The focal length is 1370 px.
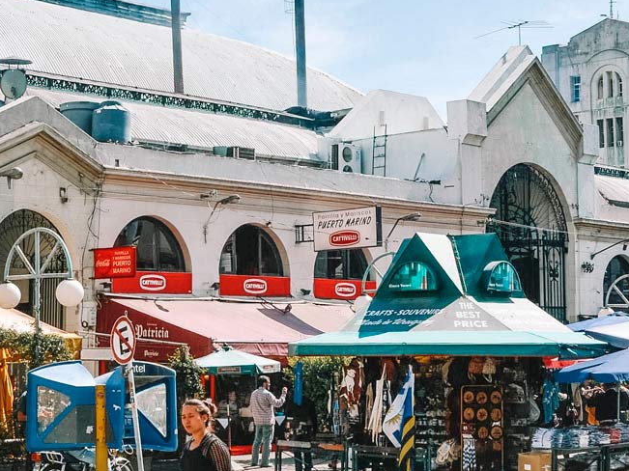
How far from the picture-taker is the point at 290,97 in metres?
45.6

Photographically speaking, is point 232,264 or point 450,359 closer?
point 450,359

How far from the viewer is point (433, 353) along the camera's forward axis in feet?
70.1

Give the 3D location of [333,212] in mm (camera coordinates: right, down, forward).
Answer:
(463, -556, 33514)

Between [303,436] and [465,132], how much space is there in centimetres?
1789

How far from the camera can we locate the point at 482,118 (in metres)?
40.3

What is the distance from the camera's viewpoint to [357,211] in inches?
1284

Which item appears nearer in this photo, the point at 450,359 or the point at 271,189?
the point at 450,359

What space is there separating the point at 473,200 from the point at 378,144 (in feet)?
11.2

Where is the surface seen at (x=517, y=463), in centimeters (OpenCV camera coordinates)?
(312, 353, 2164)

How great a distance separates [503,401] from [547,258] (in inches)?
908

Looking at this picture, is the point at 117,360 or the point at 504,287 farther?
the point at 504,287

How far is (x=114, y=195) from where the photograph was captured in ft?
99.4

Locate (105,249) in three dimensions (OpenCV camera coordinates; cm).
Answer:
(-447, 31, 2904)

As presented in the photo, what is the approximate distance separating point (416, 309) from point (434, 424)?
1931mm

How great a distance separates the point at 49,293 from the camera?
2940cm

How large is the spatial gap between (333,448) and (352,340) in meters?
1.81

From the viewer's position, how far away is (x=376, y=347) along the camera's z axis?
2176cm

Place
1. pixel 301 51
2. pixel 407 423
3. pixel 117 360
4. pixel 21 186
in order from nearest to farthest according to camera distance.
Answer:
pixel 117 360
pixel 407 423
pixel 21 186
pixel 301 51

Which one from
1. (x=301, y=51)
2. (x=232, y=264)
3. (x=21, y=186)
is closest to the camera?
(x=21, y=186)

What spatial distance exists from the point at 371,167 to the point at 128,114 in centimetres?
1108

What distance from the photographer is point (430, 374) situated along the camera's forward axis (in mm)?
22804

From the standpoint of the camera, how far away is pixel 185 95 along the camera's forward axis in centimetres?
3950
